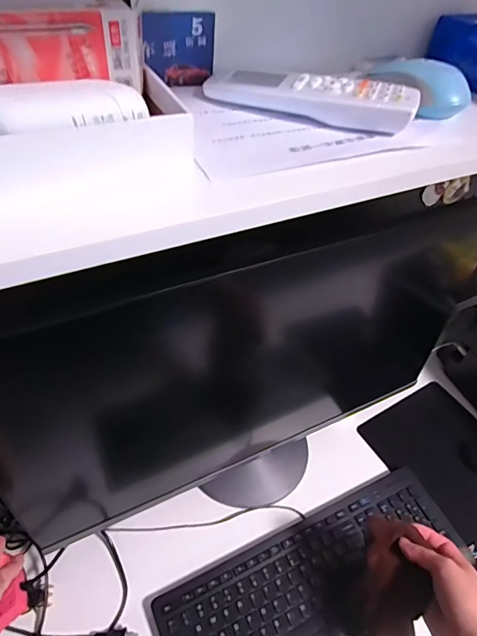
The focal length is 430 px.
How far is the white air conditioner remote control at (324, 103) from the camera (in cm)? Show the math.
Opposite edges: (205, 81), (416, 114)
Physical size parallel to the image plane: about 16.1 cm
Size in the image = sqrt((416 - 205)^2 + (114 - 81)^2) = 214 px
Depth = focal length * physical size / size in the image = 430 * 16.1 / 214 = 32.4 cm
